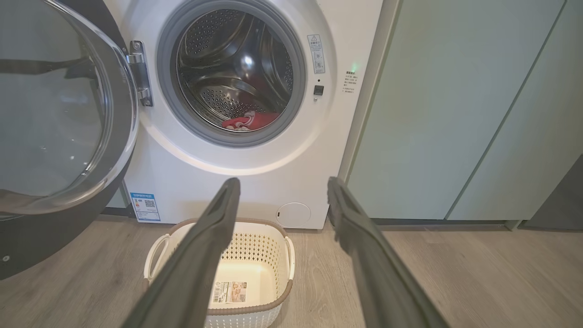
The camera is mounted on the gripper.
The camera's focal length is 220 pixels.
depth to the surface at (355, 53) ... 18.7 in.
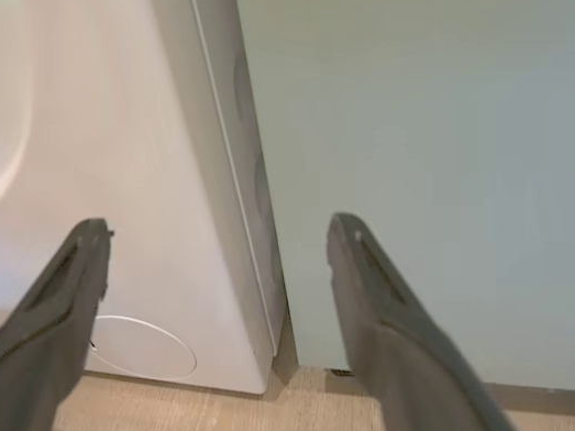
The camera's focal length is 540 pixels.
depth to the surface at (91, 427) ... 20.8 in.
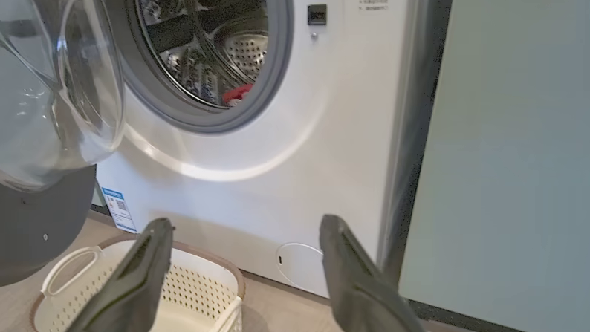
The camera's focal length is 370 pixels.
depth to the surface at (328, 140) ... 18.5 in.
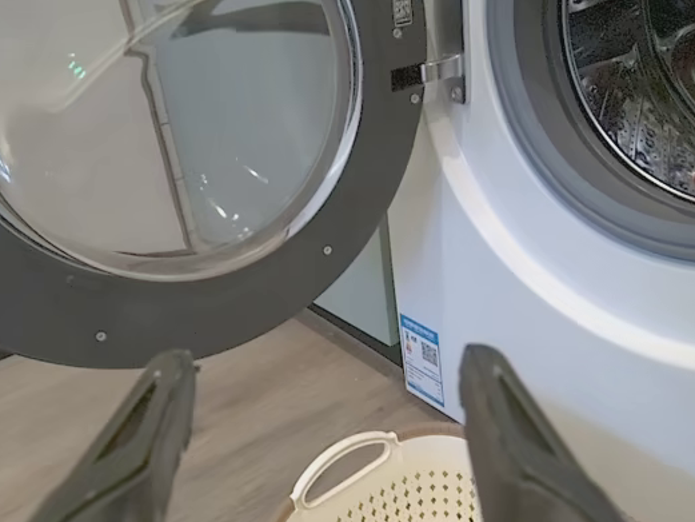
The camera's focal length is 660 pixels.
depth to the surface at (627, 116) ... 26.2 in.
